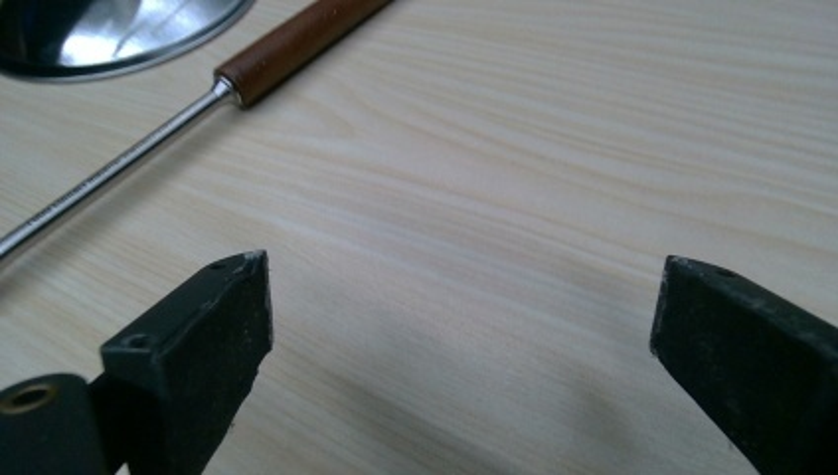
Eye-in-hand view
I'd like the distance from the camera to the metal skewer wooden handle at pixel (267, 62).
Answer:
The metal skewer wooden handle at pixel (267, 62) sits about 7.1 in away.
